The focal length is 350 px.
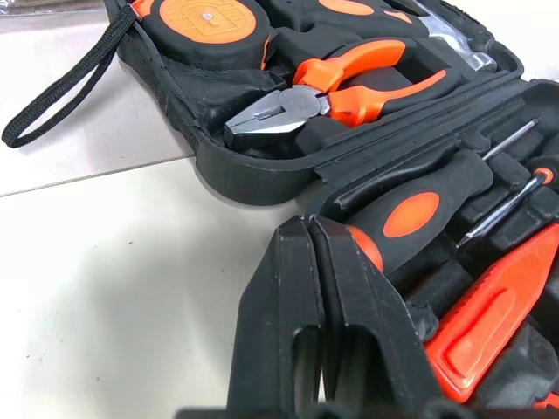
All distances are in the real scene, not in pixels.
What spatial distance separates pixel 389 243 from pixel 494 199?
0.067 metres

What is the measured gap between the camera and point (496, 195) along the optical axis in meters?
0.148

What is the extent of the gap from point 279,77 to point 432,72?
10.2cm

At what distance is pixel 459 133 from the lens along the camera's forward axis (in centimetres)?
16.0

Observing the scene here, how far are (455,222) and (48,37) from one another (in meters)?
0.220

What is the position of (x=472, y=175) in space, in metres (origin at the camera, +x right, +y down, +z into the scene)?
(0.081, -0.015, 0.144)

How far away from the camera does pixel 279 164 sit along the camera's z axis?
0.392ft

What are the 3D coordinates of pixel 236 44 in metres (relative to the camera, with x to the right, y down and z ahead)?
(-0.019, -0.073, 0.151)

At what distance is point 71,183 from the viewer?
0.148 meters

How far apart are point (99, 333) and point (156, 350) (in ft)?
0.068

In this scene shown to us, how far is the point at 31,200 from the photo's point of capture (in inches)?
5.52

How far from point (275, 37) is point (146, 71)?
0.066m

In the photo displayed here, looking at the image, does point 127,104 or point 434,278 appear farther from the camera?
point 127,104

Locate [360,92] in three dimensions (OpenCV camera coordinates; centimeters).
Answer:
(3.6, -5.3, 15.4)

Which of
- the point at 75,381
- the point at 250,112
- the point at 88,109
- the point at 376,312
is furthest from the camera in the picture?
the point at 88,109

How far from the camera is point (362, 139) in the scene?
0.445 feet

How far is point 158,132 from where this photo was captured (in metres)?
0.171

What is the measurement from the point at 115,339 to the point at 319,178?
0.092 meters

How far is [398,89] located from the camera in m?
0.179

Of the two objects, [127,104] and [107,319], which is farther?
[127,104]

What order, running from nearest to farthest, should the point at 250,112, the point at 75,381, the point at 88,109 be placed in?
the point at 75,381 < the point at 250,112 < the point at 88,109

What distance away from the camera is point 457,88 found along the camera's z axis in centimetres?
19.2

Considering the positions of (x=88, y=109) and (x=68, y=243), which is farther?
(x=88, y=109)
